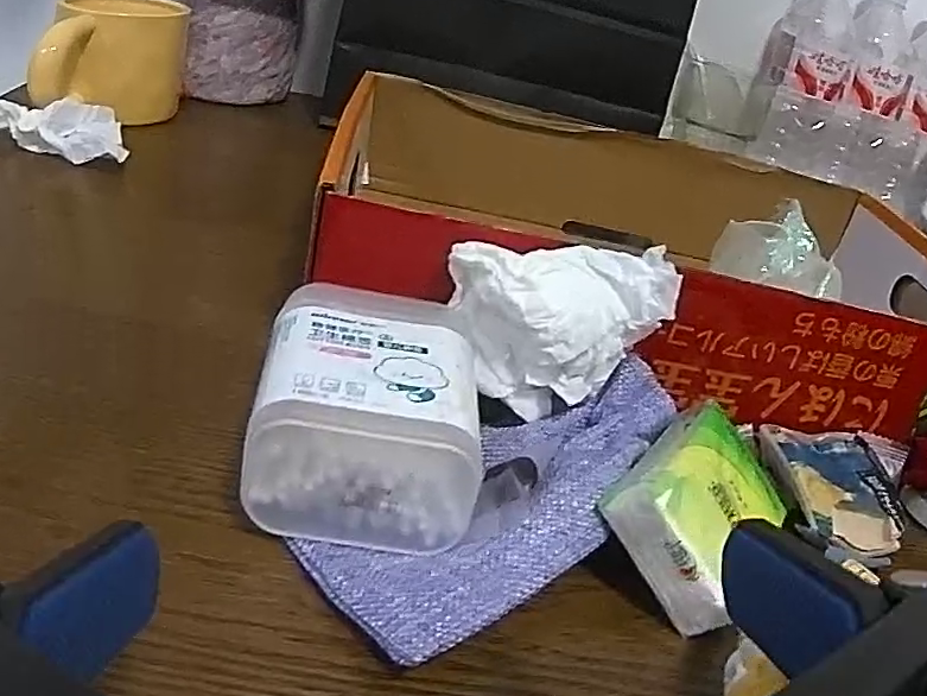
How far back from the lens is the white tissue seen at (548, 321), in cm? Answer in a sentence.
The z-distance from the camera to the white tissue seen at (548, 321) is 27.6 centimeters.
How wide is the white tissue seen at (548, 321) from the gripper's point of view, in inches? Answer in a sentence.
Width-wise, the white tissue seen at (548, 321) comes in at 2.4 inches.
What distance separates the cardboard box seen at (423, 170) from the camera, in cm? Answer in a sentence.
The cardboard box seen at (423, 170) has a depth from the camera of 52.8 centimeters.
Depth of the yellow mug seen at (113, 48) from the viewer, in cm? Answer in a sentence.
Looking through the camera, the yellow mug seen at (113, 48) is about 53.2 centimeters away.
